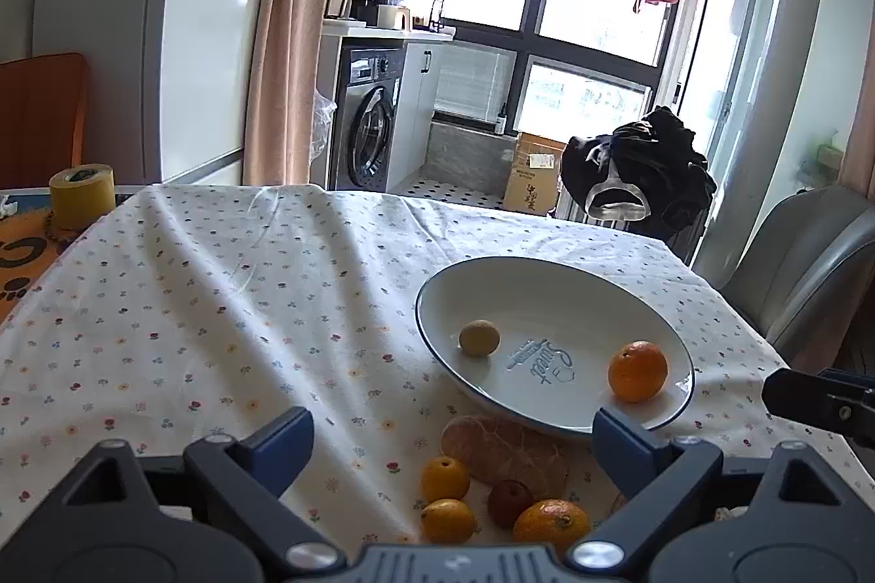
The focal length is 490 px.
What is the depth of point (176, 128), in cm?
89.7
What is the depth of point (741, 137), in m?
1.201
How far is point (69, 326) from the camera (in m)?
0.283
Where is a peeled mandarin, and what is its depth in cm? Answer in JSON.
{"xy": [506, 450], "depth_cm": 26.6}
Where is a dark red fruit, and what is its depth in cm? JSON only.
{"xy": [510, 504], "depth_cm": 23.4}
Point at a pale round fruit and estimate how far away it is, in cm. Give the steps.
Position in the image: (479, 338)
Edges: (458, 339), (500, 339)
Size in pixels = 500 − 458 = 42 px
Actual size ≈ 3.0 cm
Depth = focal length × actual size / size in pixels = 490 × 3.0 / 42 = 35.0 cm
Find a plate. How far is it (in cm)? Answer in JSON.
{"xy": [591, 287], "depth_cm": 41.9}
